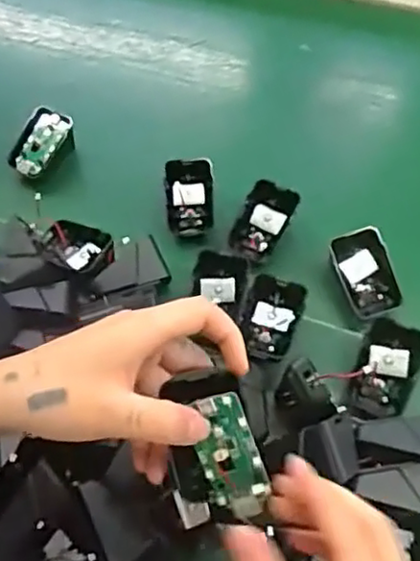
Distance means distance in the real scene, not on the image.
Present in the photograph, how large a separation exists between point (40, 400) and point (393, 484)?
0.251 meters

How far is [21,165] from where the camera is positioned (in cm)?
59.6

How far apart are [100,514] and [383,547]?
210 mm

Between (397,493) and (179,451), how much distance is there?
0.573ft

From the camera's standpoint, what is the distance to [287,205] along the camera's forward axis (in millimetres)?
563

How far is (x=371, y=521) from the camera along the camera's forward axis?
0.313m

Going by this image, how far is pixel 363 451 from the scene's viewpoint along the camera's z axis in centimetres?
45.8

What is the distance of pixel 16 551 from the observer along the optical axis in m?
0.445

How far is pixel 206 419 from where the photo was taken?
339mm

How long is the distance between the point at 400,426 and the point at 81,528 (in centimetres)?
22.8

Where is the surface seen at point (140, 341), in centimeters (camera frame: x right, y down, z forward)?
(-3.7, 3.2, 33.9)

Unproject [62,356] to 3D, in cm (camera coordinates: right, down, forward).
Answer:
(-7.8, 4.0, 33.6)

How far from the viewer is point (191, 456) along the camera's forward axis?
0.348 meters

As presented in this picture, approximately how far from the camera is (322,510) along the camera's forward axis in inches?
12.12

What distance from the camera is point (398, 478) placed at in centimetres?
44.8

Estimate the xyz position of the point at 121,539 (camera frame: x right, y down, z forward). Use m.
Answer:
(-0.060, 0.171, 0.440)
